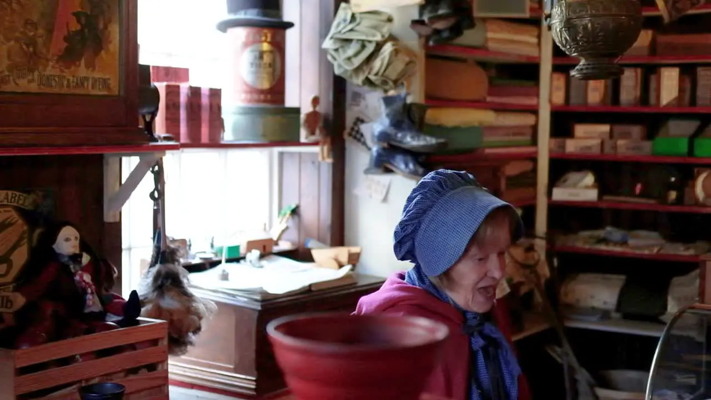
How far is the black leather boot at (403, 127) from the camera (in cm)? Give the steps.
Endpoints: (372, 139), (445, 140)
Physical size ~ 27.5 cm
Apparent size = sqrt((445 - 372)**2 + (140 - 139)**2) = 73 px
Focal length ~ 870 px
Distance = focal length * physical size / apparent size = 870 * 27.5 / 73 = 327.7 cm
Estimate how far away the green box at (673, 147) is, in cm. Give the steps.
Endpoints: (652, 145), (689, 146)
Physical size ~ 17.0 cm
Apparent size = sqrt((689 - 652)**2 + (146 - 145)**2) = 37 px
Distance = focal length * physical size / apparent size = 870 * 17.0 / 37 = 399.7 cm
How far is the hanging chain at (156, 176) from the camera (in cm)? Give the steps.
Endpoints: (156, 162), (155, 202)
Physical size ~ 11.1 cm
Apparent size = sqrt((156 - 155)**2 + (202 - 162)**2) = 40 px
Distance = focal length * physical size / apparent size = 870 * 11.1 / 40 = 241.4 cm
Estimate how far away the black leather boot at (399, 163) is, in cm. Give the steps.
Endpoints: (367, 166), (427, 172)
Physical size ~ 22.9 cm
Apparent size = sqrt((427 - 367)**2 + (172 - 166)**2) = 60 px
Distance = focal length * physical size / apparent size = 870 * 22.9 / 60 = 332.1 cm
